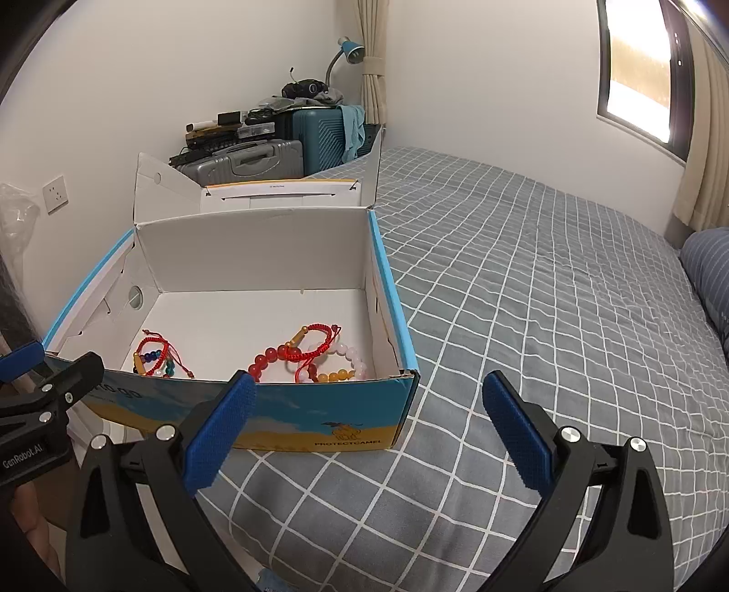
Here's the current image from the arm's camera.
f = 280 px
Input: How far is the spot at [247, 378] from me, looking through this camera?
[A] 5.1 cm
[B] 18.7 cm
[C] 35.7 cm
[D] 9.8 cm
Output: D
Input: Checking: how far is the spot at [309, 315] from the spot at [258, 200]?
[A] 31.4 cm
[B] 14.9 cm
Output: A
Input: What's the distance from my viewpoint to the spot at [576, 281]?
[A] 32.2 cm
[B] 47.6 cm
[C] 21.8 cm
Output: B
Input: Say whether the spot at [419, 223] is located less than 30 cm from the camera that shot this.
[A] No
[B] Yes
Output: A
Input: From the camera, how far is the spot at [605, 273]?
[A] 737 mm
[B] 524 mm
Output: B
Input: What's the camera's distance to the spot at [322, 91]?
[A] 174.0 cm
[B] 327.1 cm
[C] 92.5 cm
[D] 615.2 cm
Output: C
